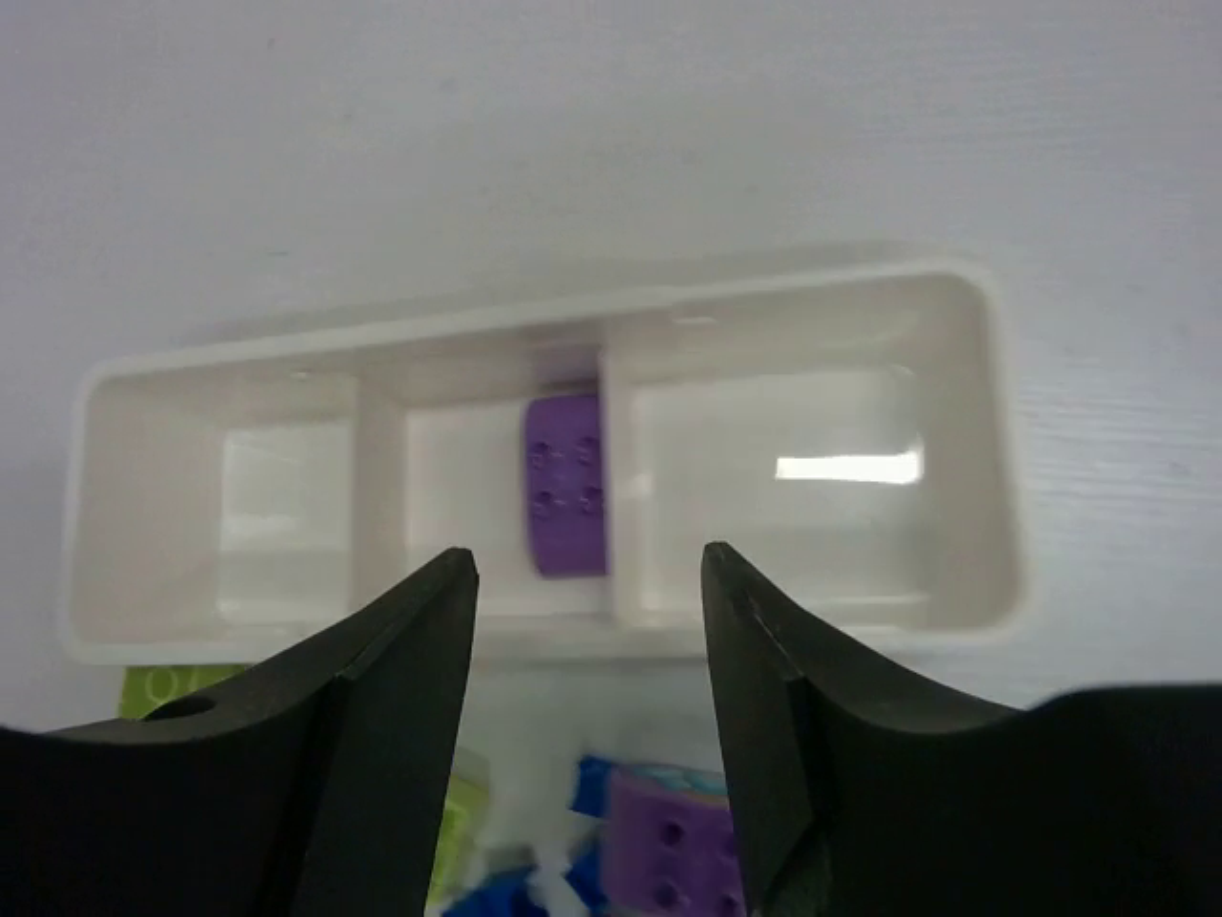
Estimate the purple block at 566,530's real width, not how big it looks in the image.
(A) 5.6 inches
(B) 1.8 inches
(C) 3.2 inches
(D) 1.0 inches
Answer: (D) 1.0 inches
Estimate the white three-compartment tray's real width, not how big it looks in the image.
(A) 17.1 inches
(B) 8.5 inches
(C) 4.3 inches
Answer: (C) 4.3 inches
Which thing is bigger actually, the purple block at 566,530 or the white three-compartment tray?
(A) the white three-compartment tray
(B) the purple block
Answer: (A) the white three-compartment tray
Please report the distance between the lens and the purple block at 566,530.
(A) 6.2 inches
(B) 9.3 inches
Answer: (B) 9.3 inches
